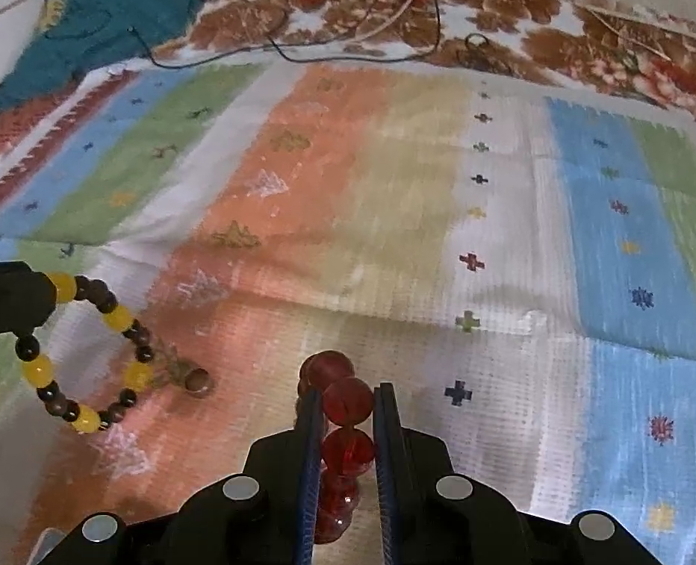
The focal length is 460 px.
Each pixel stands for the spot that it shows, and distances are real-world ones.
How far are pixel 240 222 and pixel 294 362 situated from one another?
0.146 meters

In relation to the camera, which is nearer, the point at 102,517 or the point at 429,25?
the point at 102,517

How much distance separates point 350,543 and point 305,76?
0.531 m

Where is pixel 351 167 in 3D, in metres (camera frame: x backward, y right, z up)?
(-0.418, 0.003, 0.107)

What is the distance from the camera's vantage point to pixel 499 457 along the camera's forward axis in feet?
0.762

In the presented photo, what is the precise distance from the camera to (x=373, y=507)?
221 millimetres

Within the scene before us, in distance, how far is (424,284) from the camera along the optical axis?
0.318m

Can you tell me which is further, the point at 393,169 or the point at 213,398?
the point at 393,169

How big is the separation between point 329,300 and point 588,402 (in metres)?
0.184

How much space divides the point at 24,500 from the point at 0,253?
275mm

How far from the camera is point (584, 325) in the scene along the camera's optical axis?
0.288 m

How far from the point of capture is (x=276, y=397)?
269 millimetres

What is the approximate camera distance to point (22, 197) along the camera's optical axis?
1.420ft

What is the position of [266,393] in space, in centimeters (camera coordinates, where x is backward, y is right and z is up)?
(-27.1, -5.0, -6.7)

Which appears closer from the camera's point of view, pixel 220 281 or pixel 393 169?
pixel 220 281

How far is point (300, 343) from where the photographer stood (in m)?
0.293

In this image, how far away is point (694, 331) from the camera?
27.8cm

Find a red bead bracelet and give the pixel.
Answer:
(346, 439)
